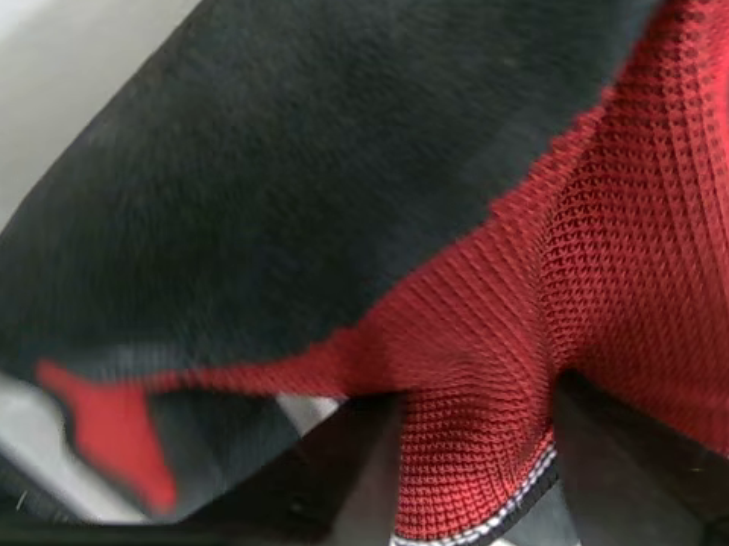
Operator: Find the distance between pixel <6, 2> and the camera.
Robot: 0.088 meters
Operator: Find the distance between pixel <368, 408> and the camera.
Robot: 0.086 meters
Operator: Find the distance between pixel <397, 434> and the camera.
Robot: 0.089 meters
Operator: Find the distance between pixel <681, 484> and the camera.
Robot: 0.061 meters
